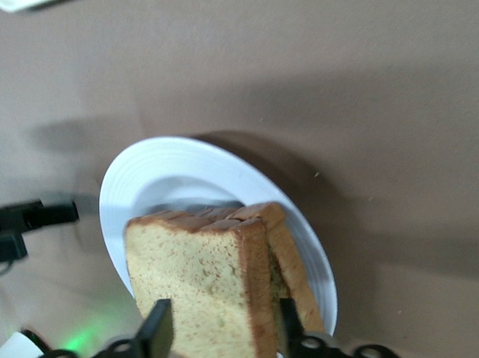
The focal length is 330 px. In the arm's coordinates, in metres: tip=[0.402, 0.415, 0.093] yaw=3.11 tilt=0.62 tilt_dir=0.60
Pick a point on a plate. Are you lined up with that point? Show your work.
Plate: pixel (163, 172)
Where the gripper would land if it went straight down: (237, 298)
Offset right in the picture ≈ -0.087 m
Offset up in the picture ≈ 0.038 m
Picture right, in the arm's axes = (cos(yaw), sin(yaw)) = (cos(3.11), sin(3.11)) = (-1.000, 0.032)
Picture up, in the arm's axes = (-sin(yaw), cos(yaw)) = (-0.032, -1.000)
Move = offset right * picture right + offset up * picture up = -0.087 * (-1.000, 0.032) + 0.038 * (-0.032, -1.000) = (0.086, -0.041) m
New position = tip + move = (0.402, 0.415) + (0.086, -0.041) = (0.488, 0.374) m
Distance to move = sqrt(0.086^2 + (-0.041)^2) = 0.095 m
Lined up (within 0.02 m)? 0.095 >= 0.02, so no
